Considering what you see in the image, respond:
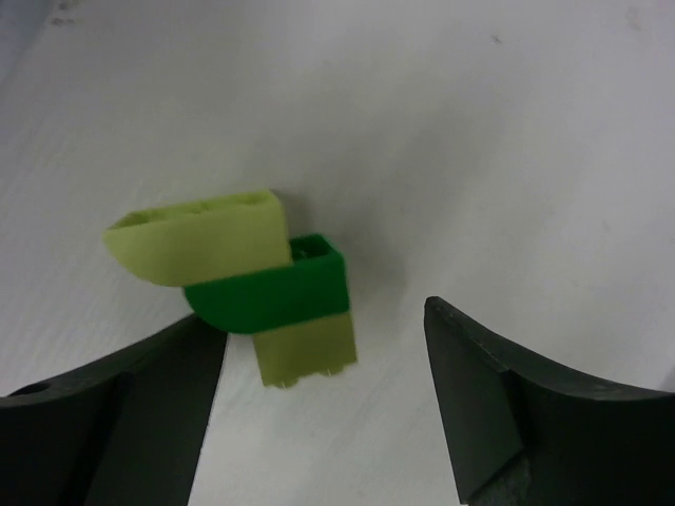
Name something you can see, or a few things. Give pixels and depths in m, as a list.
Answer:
- white table (475, 127): 0.162 m

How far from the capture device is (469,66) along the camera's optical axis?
15.5 centimetres

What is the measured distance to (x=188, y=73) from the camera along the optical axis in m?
0.131

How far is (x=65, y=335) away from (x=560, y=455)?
15.0 cm

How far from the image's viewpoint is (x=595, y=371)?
0.706 ft

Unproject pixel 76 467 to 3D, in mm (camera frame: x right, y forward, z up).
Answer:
(-42, 66, -34)

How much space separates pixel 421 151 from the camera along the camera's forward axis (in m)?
0.159

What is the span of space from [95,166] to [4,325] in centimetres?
6.1

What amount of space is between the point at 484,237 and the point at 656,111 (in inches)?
3.86

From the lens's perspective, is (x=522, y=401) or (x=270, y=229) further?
(x=270, y=229)

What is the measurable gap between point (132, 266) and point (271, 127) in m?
0.065

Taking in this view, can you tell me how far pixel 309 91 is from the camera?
0.467 feet

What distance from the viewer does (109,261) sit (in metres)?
0.139

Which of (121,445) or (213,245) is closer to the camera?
(121,445)

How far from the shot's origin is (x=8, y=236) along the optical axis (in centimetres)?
13.0

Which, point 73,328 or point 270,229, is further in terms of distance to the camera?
point 73,328

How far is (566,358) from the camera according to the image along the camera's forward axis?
0.207m

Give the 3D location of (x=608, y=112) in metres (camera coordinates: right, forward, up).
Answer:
(0.115, 0.177, 0.062)
